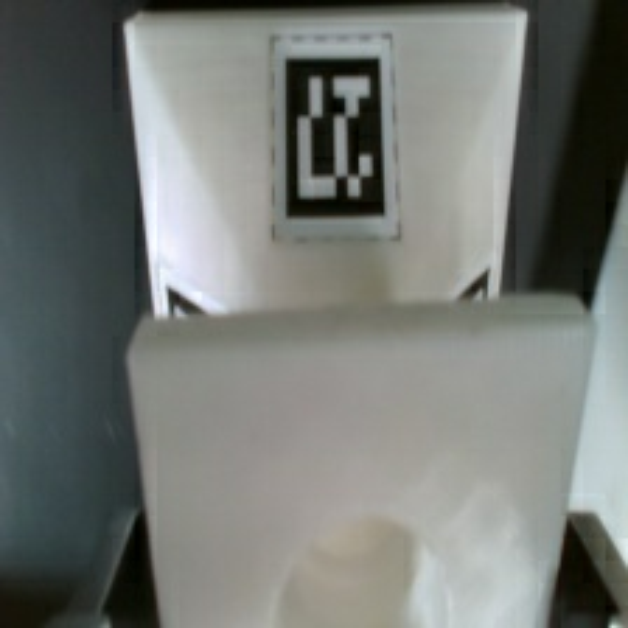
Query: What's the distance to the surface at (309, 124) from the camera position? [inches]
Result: About 4.1 in from the camera.
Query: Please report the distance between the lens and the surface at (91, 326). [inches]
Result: I'd estimate 4.7 in.
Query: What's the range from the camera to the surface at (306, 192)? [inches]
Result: 4.1 in or so.
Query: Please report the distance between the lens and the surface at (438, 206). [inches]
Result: Estimated at 4.2 in.
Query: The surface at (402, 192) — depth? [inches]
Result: That's 4.1 in.
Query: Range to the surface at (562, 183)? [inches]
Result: Looks like 4.6 in.
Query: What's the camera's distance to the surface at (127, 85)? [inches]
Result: Roughly 4.1 in.
